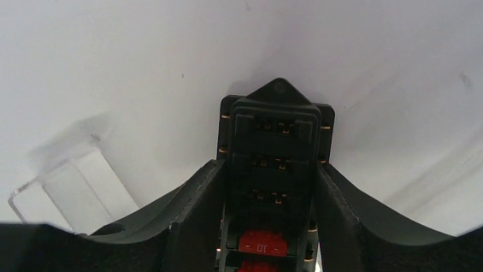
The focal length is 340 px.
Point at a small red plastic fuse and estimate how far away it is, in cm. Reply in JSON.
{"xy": [257, 241], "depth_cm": 13.9}
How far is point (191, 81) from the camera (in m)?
0.159
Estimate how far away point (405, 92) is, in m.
0.157
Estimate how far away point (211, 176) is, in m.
0.119
